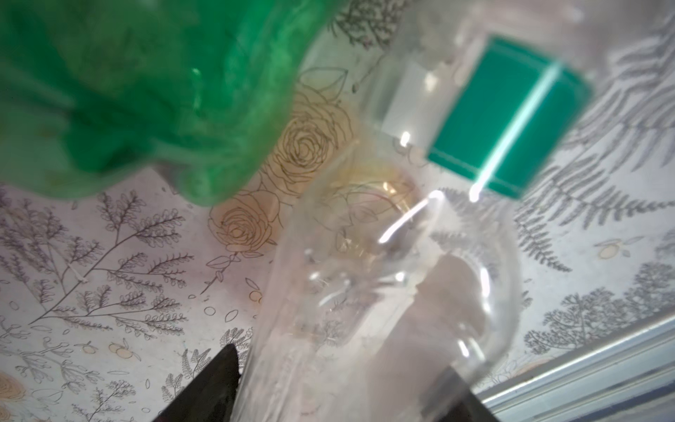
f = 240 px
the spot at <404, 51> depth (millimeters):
75
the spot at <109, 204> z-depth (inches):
4
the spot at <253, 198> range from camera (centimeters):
10
